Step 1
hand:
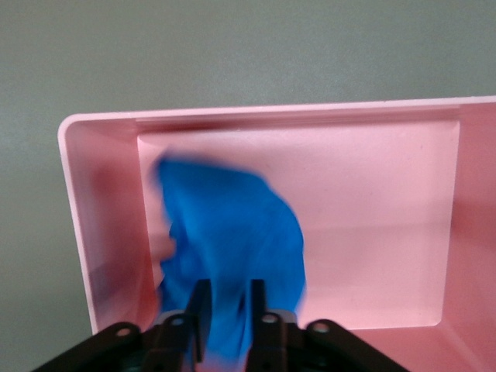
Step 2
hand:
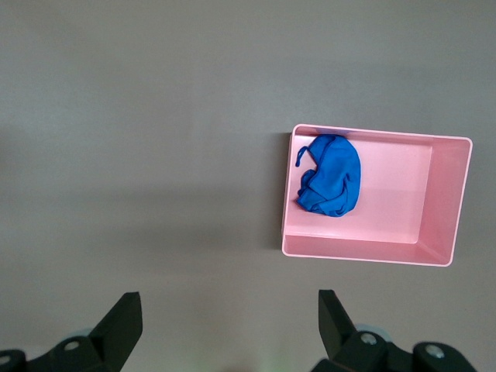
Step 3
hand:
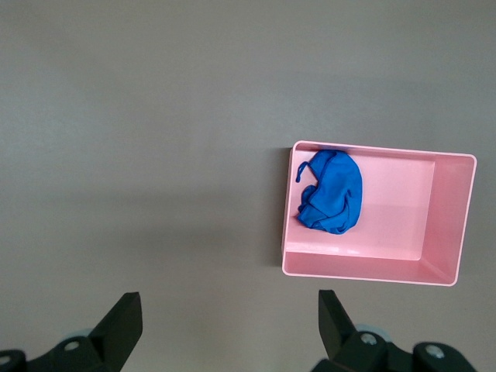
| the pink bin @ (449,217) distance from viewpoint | 56.9cm |
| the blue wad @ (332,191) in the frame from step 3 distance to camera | 59.3cm |
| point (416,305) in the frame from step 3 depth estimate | 66.2cm |
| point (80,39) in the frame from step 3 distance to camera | 59.1cm |
